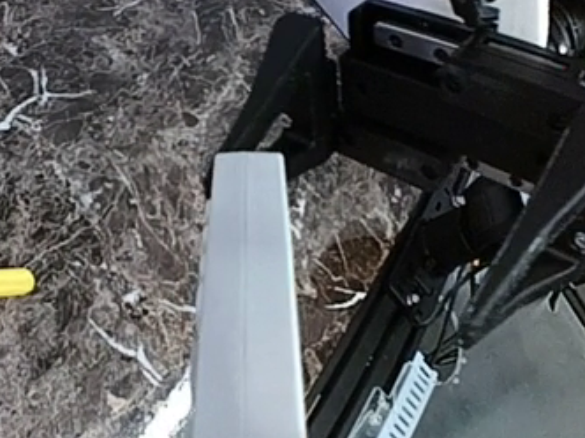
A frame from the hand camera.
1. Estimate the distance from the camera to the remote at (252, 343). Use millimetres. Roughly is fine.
approximately 112 millimeters
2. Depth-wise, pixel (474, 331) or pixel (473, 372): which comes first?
pixel (474, 331)
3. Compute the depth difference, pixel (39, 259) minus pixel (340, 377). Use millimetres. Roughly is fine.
approximately -143 millimeters
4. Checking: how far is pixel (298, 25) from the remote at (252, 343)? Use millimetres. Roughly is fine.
approximately 144 millimeters
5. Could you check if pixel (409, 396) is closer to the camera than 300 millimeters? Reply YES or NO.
NO
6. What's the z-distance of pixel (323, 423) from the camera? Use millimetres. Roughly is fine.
approximately 510 millimeters
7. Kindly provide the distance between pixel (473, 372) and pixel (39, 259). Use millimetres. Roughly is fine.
approximately 492 millimeters
